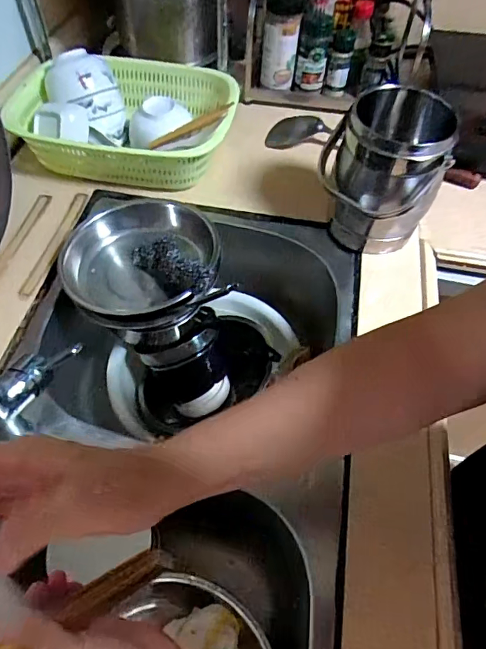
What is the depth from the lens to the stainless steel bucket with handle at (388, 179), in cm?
62.0
